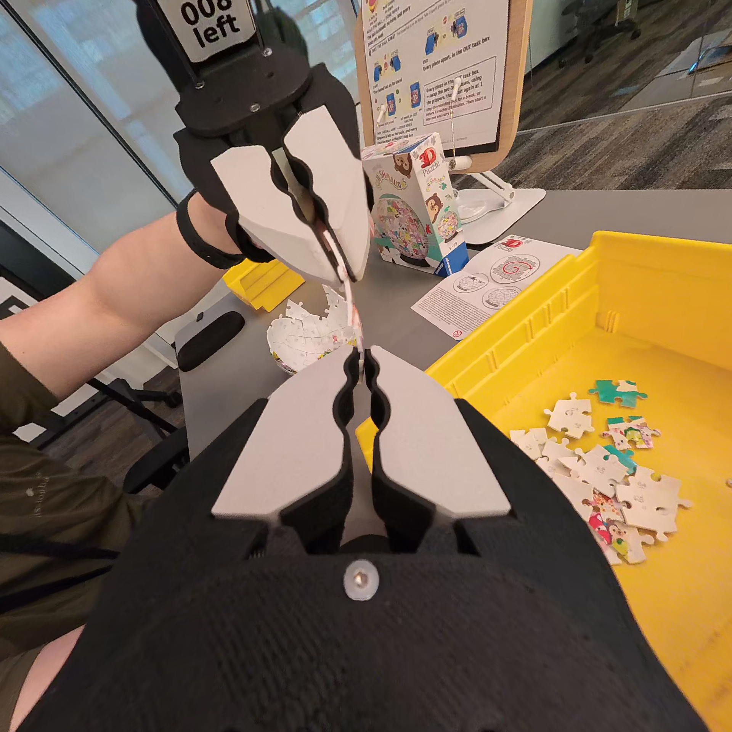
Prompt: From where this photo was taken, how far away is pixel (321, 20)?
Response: 2580 millimeters

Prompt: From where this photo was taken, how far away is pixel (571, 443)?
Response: 266 millimeters

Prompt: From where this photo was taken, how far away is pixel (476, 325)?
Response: 406 millimeters

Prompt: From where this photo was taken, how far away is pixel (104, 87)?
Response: 2131 millimeters

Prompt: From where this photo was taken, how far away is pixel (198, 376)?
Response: 676 millimeters

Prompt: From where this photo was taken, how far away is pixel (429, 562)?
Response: 52 millimeters

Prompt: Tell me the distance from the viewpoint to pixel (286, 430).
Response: 84 millimeters

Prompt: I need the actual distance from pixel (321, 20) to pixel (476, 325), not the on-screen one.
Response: 3625 millimeters

